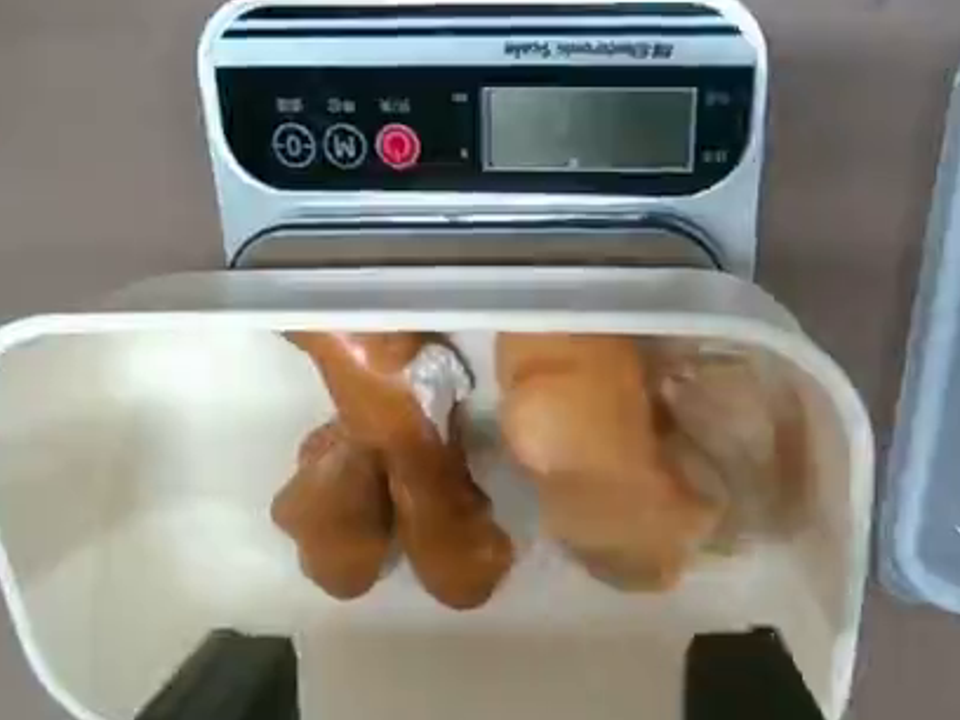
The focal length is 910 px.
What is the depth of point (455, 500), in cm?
24.2
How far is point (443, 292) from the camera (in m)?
0.195
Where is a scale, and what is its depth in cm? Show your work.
Position in the image: (540, 125)
Opposite edges: (206, 123), (764, 133)
Size in pixels = sqrt((764 - 206)^2 + (133 - 123)^2) = 558 px
Actual size ≈ 14.7 cm
Distance from the camera = focal length * actual size / size in pixels = 910 * 14.7 / 558 = 24.0 cm
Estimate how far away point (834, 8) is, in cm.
23.3
